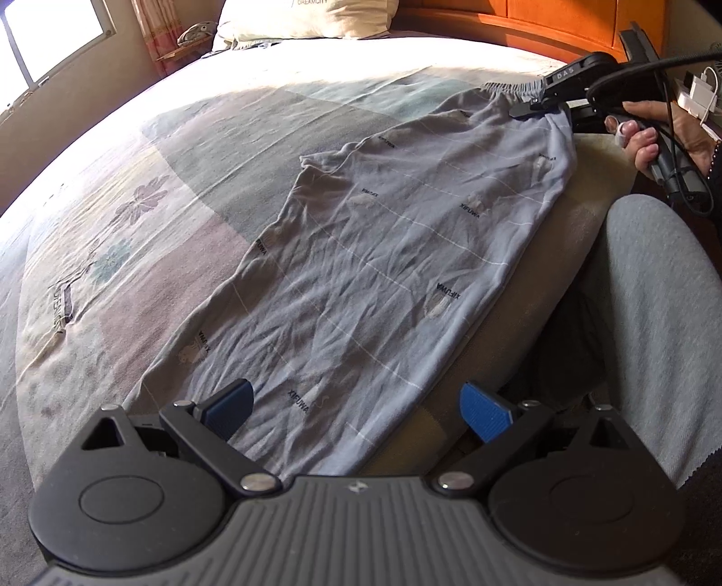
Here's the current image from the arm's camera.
**Question:** Estimate the extra distance from the camera to the bed at 135,189 compared with the pants at 384,252. In inches, please.
**Answer:** 6.3 inches

**Question:** Estimate the extra distance from the camera to the spot at 185,199 compared with the spot at 521,254. In inches, please.
**Answer:** 4.9 inches

**Question:** Estimate the extra distance from the camera to the spot at 131,59 compared with the pillow at 307,17. In inches, please.
**Answer:** 29.7 inches

**Question:** Estimate the extra distance from the camera to the spot at 469,34 compared with the spot at 300,201. In inches, please.
**Answer:** 12.7 inches

**Question:** closer one? the spot at 248,212 / the spot at 156,444
**Answer:** the spot at 156,444

**Question:** Using depth, how far is the bed at 135,189 from the pillow at 307,17 (inches)?
**Answer:** 27.6 inches

**Question:** Now find how far the pants at 384,252 is from the spot at 521,254. In inches, please.
**Answer:** 4.1 inches

